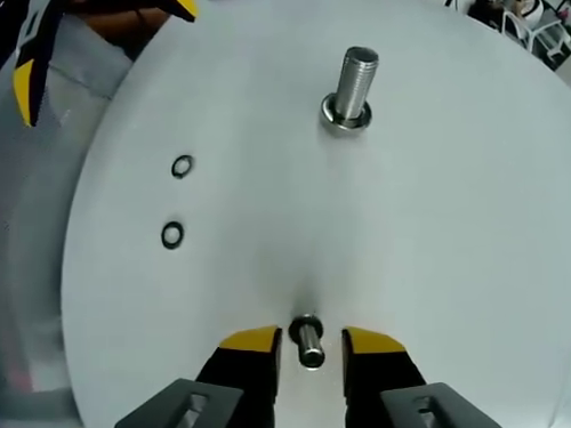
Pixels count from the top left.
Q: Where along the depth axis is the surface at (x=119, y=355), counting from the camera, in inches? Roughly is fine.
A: Somewhere near 5 in.
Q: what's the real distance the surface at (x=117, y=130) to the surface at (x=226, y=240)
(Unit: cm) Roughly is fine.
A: About 17 cm.
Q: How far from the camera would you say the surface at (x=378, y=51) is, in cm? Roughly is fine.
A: I'd say 20 cm.
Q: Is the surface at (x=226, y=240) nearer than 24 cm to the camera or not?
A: Yes
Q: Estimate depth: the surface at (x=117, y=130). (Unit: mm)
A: I'd estimate 184 mm.
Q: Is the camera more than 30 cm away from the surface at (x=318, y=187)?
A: No
